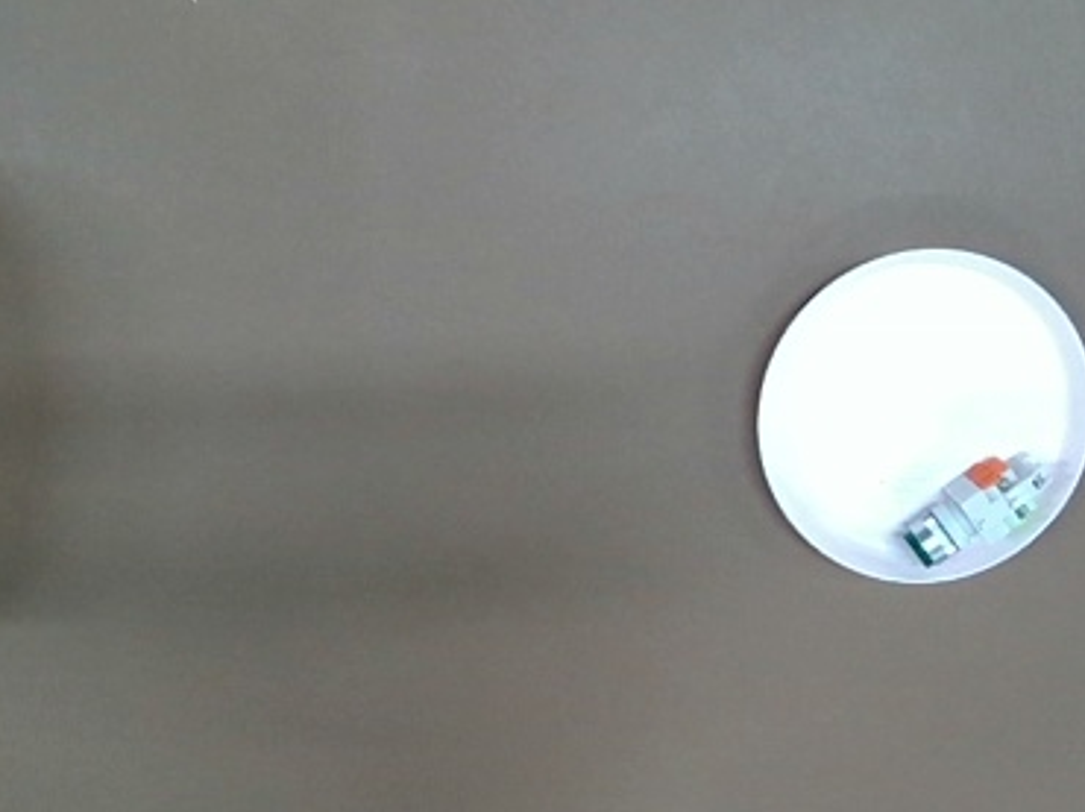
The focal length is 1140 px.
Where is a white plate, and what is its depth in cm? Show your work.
Position in the image: (928, 362)
Opposite edges: (926, 250), (926, 581)
Size in the image = 581 − 250 = 331 px
Physical size ≈ 18.2 cm
Depth = focal length × physical size / size in the image = 1140 × 18.2 / 331 = 62.7 cm
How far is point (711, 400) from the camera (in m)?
0.631
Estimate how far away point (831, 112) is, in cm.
60.0
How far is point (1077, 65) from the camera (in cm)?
59.8
